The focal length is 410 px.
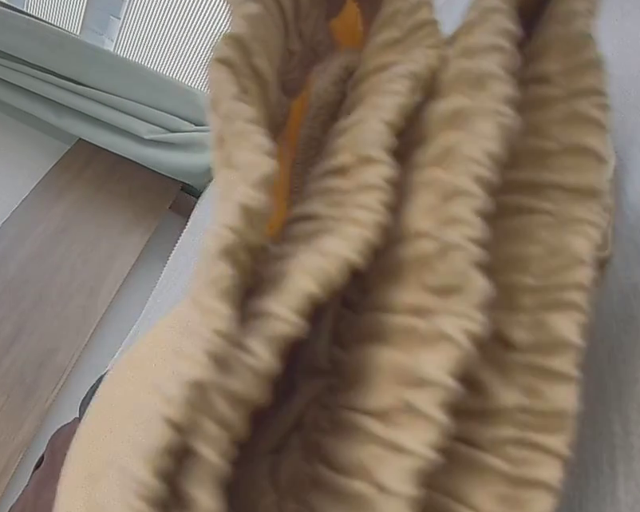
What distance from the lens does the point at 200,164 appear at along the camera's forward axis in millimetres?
1189

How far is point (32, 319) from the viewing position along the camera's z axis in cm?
84.5

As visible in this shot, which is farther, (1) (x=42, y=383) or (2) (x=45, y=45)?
(2) (x=45, y=45)

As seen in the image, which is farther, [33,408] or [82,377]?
[82,377]

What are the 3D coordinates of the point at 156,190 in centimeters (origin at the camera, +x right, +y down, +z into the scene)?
(-51.2, -22.5, 127.6)

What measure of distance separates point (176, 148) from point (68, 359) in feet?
2.23

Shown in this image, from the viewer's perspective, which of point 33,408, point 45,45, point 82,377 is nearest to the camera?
point 33,408

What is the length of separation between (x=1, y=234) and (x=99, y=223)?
287mm

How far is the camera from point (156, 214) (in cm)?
122.9

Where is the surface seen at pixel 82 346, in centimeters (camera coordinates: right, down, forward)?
(-57.8, 21.3, 89.0)

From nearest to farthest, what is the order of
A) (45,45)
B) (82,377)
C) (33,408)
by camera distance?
(33,408)
(82,377)
(45,45)

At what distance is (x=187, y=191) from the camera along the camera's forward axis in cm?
134.5

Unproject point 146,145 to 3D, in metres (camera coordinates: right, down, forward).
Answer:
(-0.489, -0.342, 1.154)

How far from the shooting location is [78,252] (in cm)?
101.4

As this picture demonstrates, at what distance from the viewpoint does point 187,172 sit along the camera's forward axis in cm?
121.9

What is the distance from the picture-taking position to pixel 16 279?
34.19 inches

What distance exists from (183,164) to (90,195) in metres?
0.30

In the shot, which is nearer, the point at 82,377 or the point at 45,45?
the point at 82,377

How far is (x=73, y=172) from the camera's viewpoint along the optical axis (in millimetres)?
1135

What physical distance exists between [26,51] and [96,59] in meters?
0.23

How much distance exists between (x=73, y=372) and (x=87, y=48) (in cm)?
90.6

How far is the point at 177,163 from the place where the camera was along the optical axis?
1.19 metres

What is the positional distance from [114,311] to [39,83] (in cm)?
74.1
